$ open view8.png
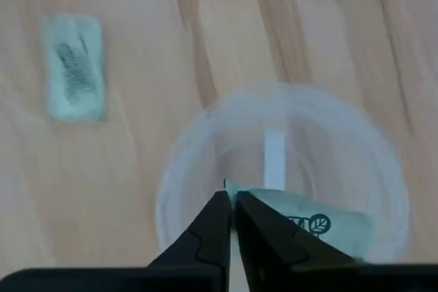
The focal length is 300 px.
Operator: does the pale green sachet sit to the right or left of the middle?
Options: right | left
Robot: left
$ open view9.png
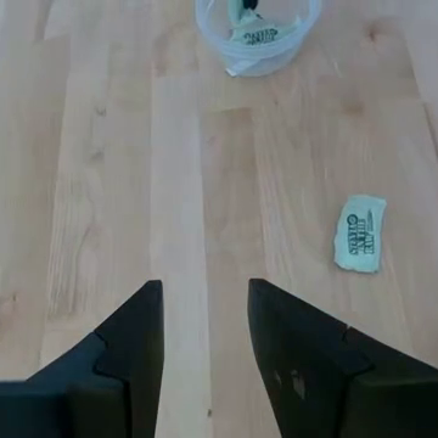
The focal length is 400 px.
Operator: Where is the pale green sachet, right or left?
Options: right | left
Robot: right
